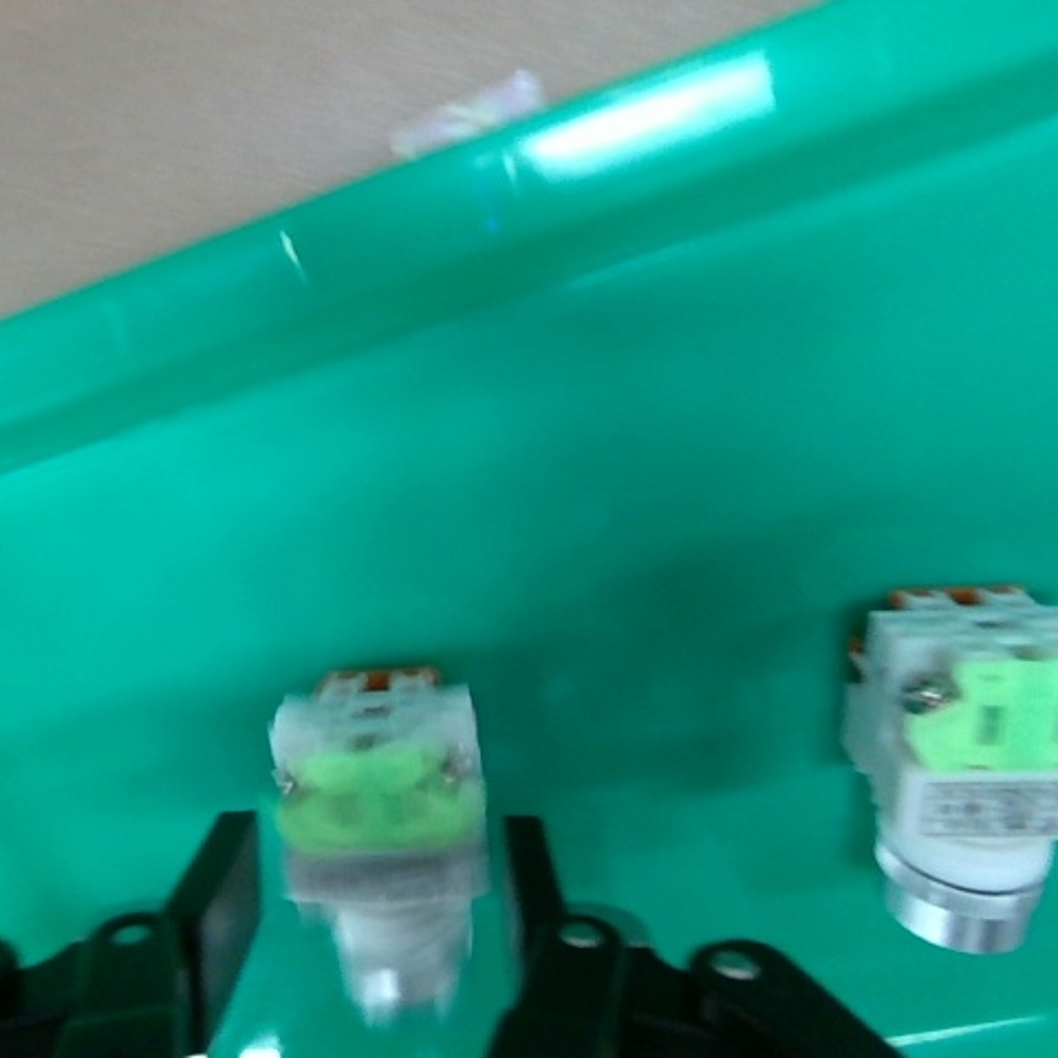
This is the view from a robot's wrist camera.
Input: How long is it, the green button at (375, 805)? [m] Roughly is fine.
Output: 0.07 metres.
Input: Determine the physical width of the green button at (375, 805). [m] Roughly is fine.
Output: 0.04 metres.
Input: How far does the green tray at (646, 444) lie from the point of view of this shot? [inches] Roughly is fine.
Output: 6 inches.
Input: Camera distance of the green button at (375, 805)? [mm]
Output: 150 millimetres.
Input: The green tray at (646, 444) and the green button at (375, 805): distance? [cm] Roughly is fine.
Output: 8 centimetres.
